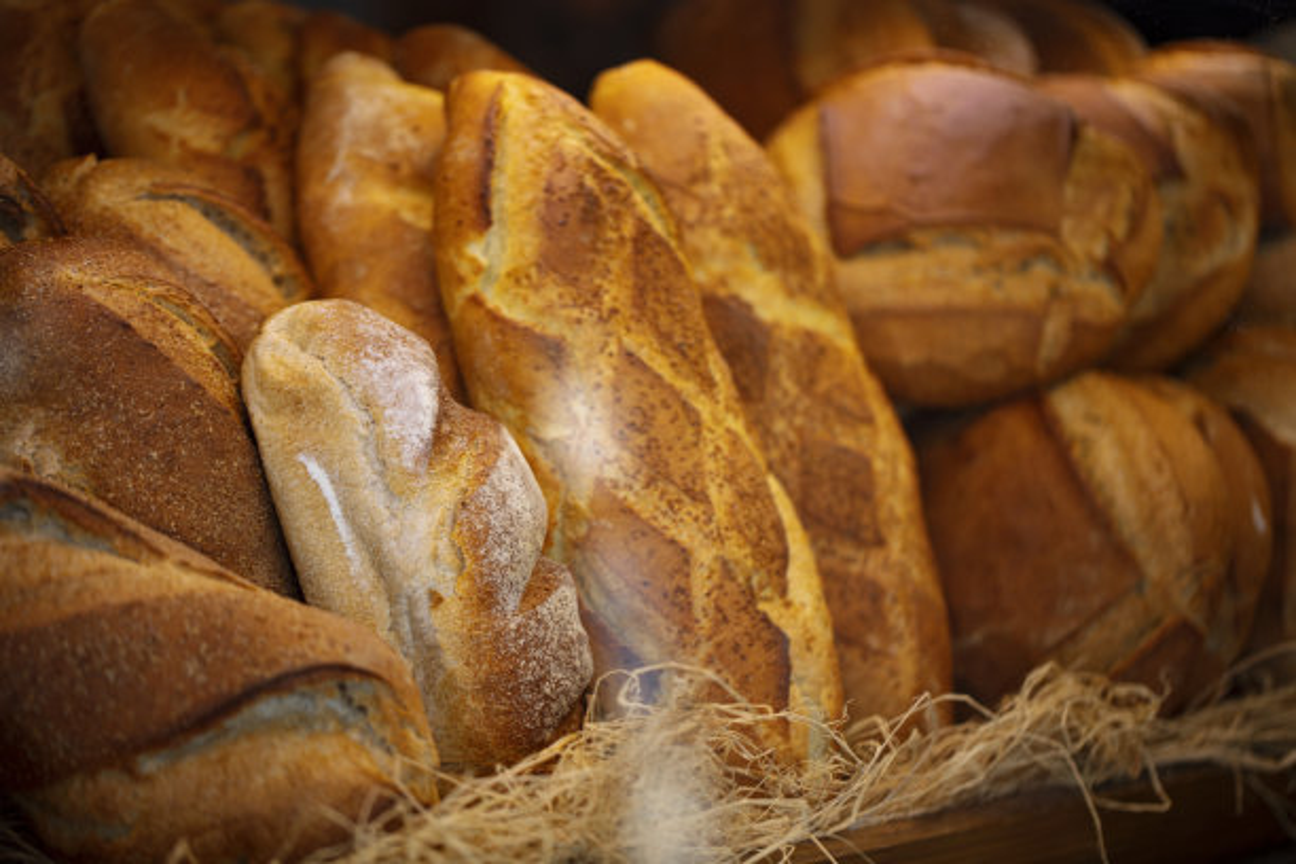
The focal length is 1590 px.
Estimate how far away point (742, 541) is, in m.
0.704
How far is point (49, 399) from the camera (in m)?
0.590
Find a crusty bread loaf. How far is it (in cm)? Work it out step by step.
Location: (625, 403)
Opposite edges: (466, 79), (790, 752)
Apparent size = sqrt((790 - 466)^2 + (752 - 79)^2) = 747 px
Physical size: about 33.0 cm
Depth = focal length * physical size / apparent size = 1590 * 33.0 / 747 = 70.2 cm
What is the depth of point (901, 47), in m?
0.913
